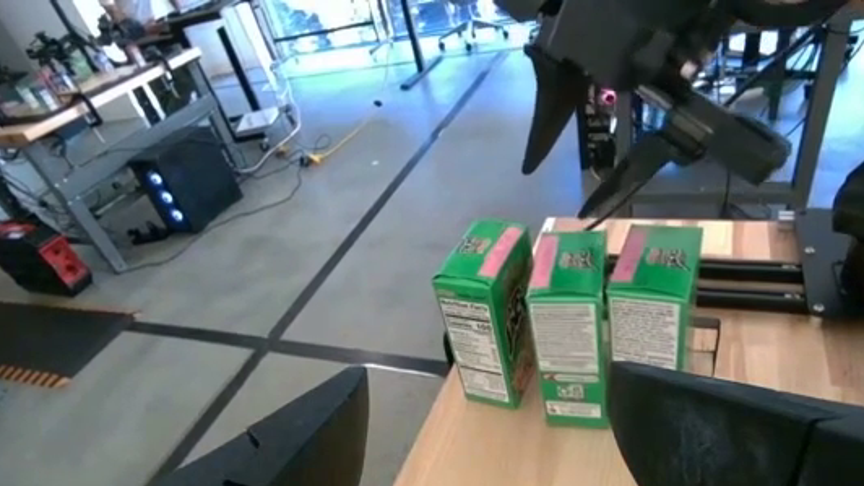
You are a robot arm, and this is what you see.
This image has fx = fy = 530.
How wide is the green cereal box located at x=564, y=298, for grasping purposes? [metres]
0.042 m

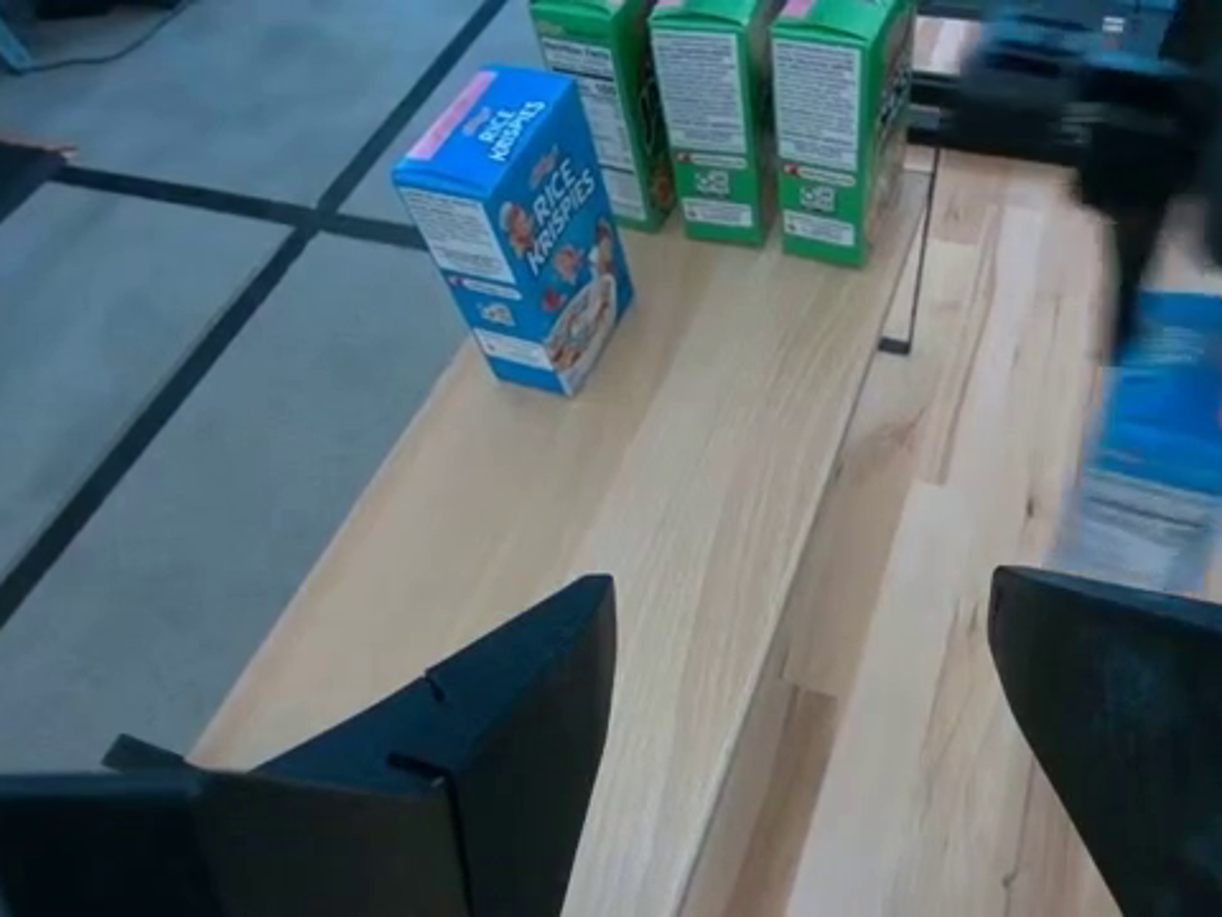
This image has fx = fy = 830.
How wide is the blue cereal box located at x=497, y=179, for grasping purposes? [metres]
0.080 m

